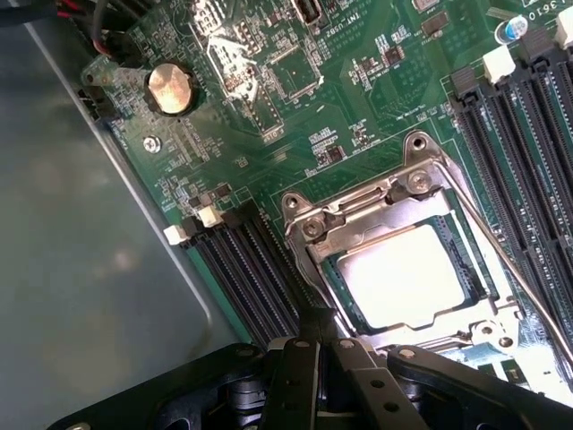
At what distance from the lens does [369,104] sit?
0.13 m

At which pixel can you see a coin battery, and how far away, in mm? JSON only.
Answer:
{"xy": [170, 89], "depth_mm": 144}

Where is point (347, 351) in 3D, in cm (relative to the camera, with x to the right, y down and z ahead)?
(1.9, 4.0, 10.6)

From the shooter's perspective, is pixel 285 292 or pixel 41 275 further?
pixel 285 292

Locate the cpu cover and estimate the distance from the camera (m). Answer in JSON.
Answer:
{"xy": [371, 204], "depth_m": 0.139}

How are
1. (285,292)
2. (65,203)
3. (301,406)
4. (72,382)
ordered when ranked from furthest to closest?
1. (285,292)
2. (65,203)
3. (72,382)
4. (301,406)

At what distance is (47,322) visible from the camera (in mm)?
111

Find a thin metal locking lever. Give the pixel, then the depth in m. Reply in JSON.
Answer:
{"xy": [497, 245], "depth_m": 0.136}

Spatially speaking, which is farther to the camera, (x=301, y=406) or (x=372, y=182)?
(x=372, y=182)

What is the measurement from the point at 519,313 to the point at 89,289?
166 millimetres

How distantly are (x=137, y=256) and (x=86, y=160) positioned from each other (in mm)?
46

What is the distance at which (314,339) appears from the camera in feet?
0.39

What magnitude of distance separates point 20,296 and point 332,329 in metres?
0.10

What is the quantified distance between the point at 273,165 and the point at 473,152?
0.08 meters

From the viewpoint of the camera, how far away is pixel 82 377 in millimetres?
114

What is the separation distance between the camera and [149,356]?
13.9 cm

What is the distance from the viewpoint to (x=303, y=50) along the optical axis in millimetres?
132

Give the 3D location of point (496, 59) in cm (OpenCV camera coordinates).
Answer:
(6.2, -4.7, 10.2)

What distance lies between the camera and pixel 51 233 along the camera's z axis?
4.86 inches

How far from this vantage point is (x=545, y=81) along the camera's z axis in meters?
0.11
